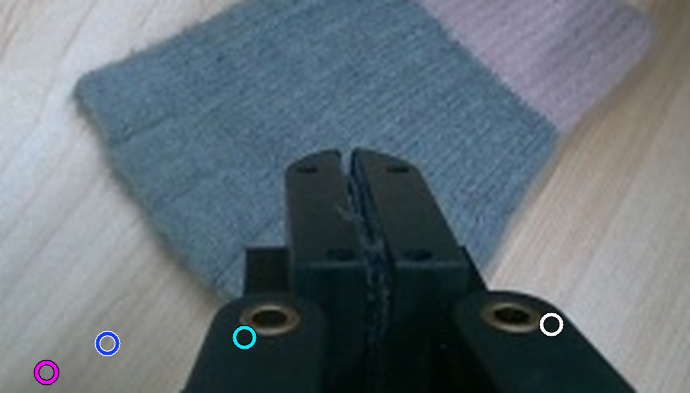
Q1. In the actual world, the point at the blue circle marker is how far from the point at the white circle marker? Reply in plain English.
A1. About 4.9 inches.

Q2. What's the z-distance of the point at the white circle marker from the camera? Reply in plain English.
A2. I'd estimate 3.1 inches.

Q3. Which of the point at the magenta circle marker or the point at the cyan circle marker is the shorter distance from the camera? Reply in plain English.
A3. It's the point at the cyan circle marker.

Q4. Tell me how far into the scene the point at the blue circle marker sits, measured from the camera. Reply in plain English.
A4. Roughly 6.6 inches.

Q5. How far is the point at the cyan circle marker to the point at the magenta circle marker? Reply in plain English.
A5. About 4.4 inches.

